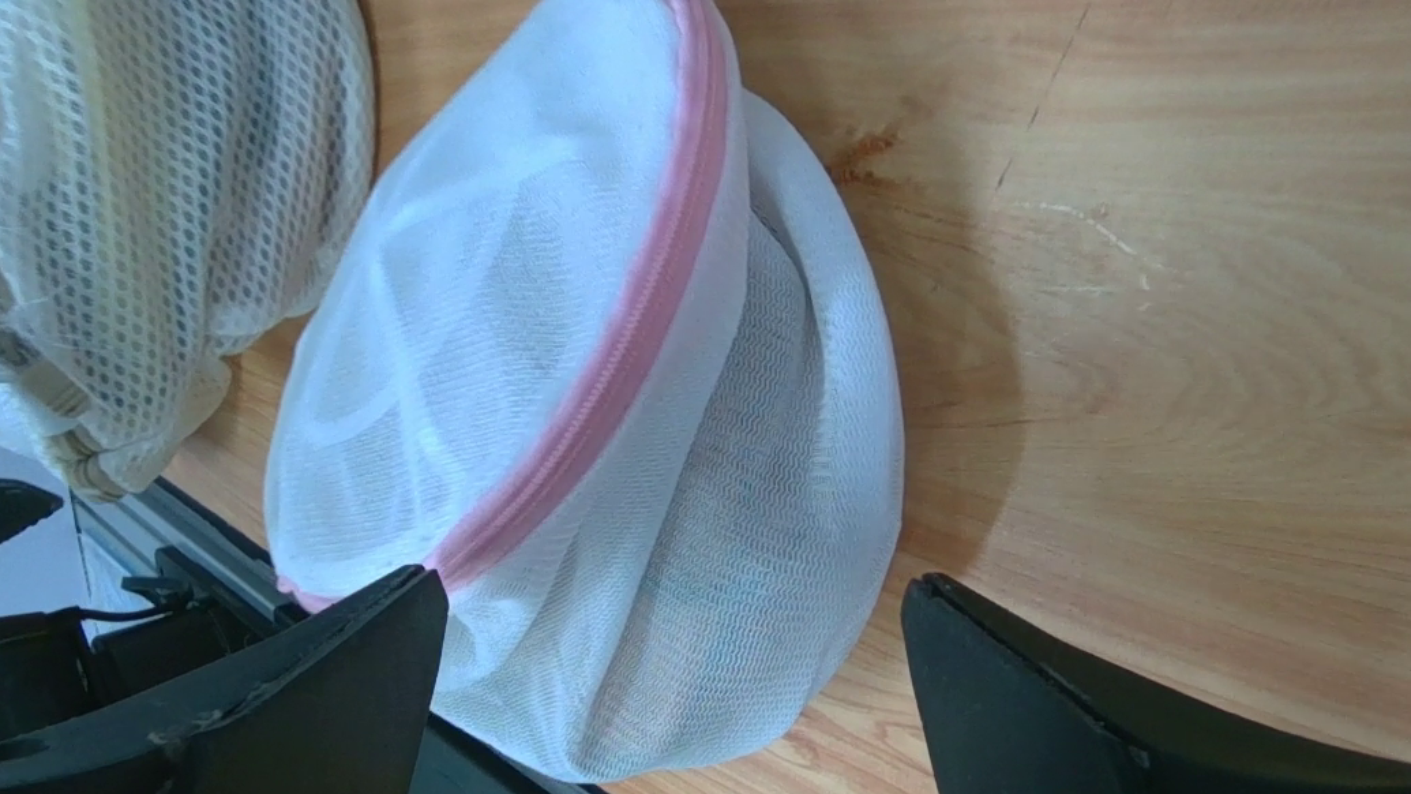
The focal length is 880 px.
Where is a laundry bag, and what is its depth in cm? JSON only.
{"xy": [590, 418], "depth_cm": 14.3}
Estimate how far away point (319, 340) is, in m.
0.202
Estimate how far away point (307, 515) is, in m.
0.186
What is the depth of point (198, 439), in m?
0.485
